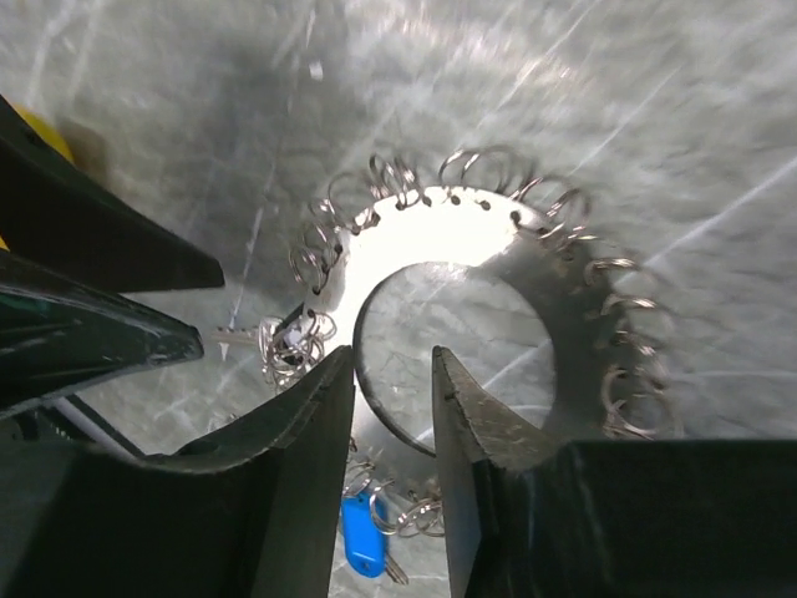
Input: Left or right: where is the blue key at pixel (364,541) relative to the jaws? Tell me briefly.
Output: left
Input: Distance between end-effector fingertips and the small silver key at pixel (394,569) in cm? Tell me briefly.
Output: Estimated at 14.7 cm.
